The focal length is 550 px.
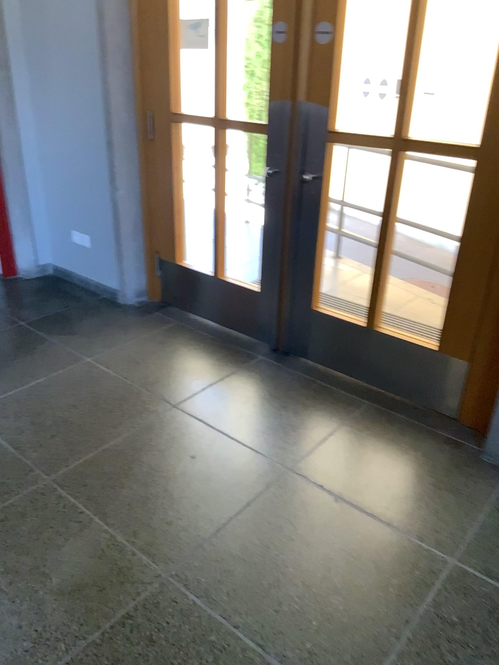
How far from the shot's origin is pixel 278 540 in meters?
1.94

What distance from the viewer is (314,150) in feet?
8.69

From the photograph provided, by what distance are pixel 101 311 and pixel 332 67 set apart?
2.07 metres

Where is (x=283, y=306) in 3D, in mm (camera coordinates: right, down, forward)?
(194, -104, 3088)

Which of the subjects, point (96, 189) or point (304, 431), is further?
point (96, 189)

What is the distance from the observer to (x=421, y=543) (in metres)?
1.95

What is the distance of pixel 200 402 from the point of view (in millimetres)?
2699

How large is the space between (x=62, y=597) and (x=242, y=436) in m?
1.00

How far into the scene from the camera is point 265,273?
3.09 meters

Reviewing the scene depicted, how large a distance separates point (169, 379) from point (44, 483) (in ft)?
2.90

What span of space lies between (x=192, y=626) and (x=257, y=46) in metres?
2.46

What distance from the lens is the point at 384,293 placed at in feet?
12.8

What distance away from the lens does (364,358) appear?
286cm

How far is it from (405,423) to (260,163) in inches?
58.8

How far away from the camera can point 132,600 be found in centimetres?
172

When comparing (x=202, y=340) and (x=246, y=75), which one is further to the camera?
(x=202, y=340)

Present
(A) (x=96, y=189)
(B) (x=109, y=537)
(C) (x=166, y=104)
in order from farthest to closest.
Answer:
(A) (x=96, y=189), (C) (x=166, y=104), (B) (x=109, y=537)

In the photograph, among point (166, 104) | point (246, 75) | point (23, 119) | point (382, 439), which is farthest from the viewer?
point (23, 119)

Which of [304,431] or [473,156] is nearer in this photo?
[473,156]

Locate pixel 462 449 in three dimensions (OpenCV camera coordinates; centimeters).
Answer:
(94, 55, 244)

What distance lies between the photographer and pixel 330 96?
255cm

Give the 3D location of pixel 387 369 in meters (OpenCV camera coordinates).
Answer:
(0.70, 0.22, 2.79)

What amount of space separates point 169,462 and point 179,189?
173 cm
